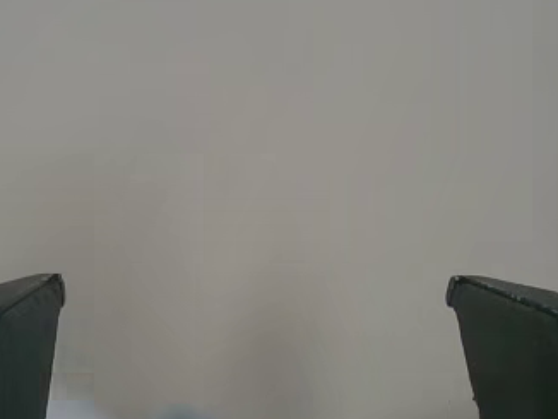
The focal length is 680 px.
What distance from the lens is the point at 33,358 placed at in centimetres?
8.4

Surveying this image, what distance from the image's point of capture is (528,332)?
0.281 ft

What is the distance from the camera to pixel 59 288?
0.101 metres

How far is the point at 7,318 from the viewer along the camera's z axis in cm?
7.5

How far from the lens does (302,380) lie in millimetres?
184
